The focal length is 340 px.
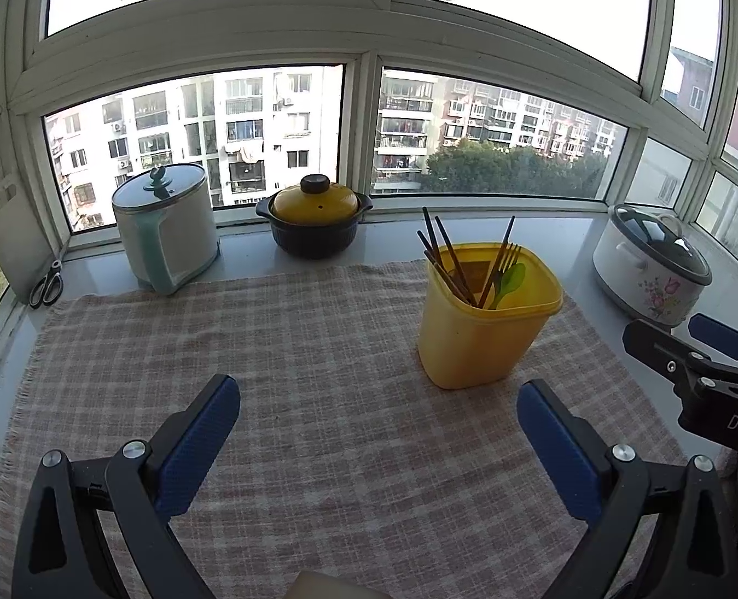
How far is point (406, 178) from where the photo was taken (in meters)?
0.679

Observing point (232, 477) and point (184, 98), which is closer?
point (232, 477)

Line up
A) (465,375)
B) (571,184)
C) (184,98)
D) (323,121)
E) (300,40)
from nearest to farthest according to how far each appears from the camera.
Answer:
1. (465,375)
2. (300,40)
3. (184,98)
4. (323,121)
5. (571,184)

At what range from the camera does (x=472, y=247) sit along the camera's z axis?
0.342 meters

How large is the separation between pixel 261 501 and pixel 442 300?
257 millimetres

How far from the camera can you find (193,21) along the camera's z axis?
12.23 inches

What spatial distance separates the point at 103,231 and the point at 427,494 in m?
0.715

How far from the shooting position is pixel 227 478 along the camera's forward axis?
0.271 meters

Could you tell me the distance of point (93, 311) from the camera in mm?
397

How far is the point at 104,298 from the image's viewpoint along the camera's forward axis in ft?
1.387

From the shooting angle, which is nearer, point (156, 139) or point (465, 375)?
point (465, 375)

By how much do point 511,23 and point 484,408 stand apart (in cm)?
71.2

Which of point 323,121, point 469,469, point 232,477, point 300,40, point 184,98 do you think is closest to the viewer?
point 232,477

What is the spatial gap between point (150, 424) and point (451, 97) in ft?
2.400

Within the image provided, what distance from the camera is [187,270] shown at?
1.478 ft

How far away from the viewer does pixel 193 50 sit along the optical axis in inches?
13.69

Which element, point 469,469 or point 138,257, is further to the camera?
point 138,257

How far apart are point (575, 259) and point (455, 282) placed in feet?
1.582

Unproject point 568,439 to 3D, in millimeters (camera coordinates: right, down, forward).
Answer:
(52, 38, 72)

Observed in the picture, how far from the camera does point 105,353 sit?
0.348 meters

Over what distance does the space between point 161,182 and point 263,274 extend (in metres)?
0.218

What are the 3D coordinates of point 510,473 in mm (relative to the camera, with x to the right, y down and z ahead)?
(147, 184, 298)

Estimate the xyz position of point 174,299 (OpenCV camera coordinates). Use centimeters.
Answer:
(-28.9, 0.2, 44.1)
